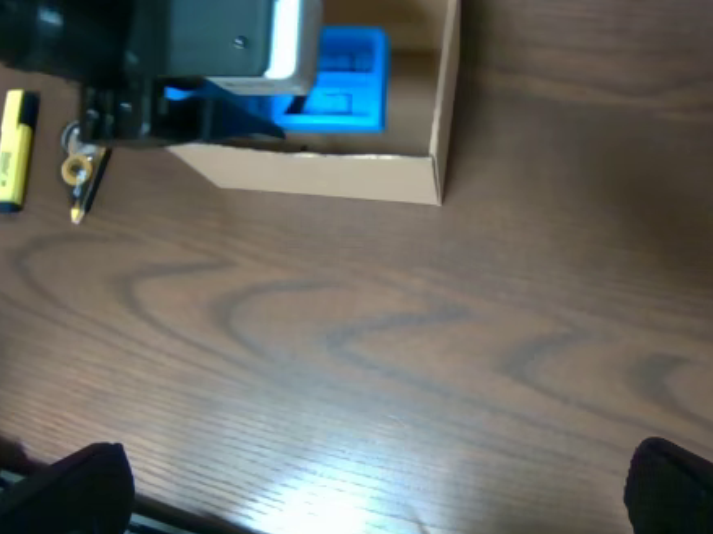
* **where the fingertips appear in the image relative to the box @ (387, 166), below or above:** below
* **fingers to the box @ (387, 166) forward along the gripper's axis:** 0.277 m
